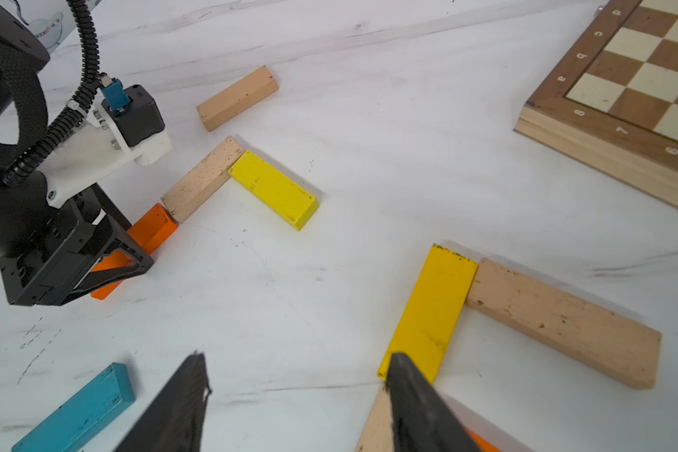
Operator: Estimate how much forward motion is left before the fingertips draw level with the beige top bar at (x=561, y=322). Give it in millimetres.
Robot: 80 millimetres
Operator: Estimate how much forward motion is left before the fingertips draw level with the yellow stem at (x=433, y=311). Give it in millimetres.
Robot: 98 millimetres
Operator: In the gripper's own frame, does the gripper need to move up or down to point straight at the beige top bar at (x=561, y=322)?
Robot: down
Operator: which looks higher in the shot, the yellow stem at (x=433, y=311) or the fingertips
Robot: the yellow stem at (x=433, y=311)
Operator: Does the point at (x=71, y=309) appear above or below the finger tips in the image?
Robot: above
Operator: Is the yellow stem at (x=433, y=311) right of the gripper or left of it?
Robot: right
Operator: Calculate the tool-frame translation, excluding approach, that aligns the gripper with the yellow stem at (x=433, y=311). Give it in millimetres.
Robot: right by 88 millimetres, then down by 78 millimetres
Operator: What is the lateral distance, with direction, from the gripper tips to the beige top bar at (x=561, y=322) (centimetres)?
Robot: right by 15.3 centimetres
